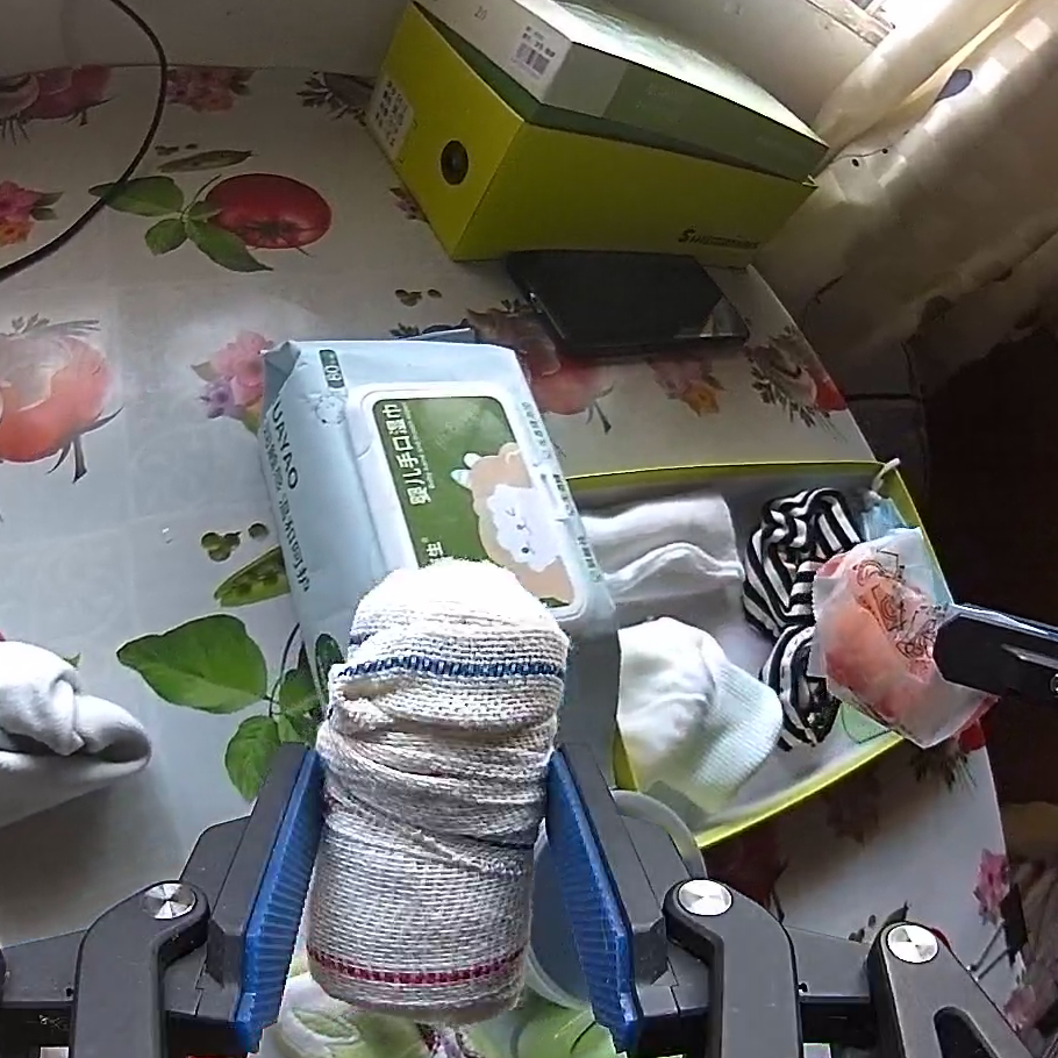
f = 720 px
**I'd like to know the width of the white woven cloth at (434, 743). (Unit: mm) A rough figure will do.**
around 36 mm

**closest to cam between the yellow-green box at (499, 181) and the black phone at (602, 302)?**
the yellow-green box

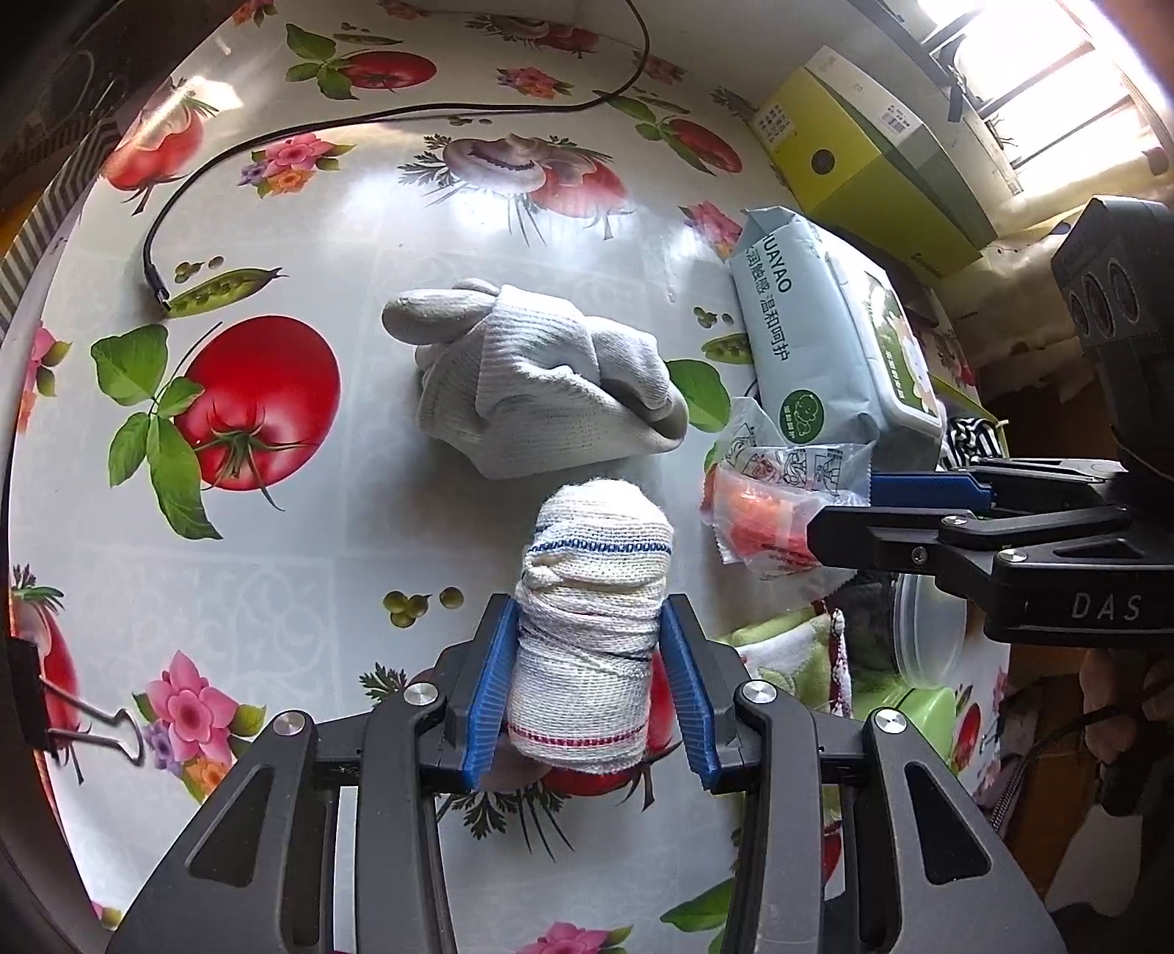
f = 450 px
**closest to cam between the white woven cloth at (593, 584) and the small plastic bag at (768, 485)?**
the white woven cloth

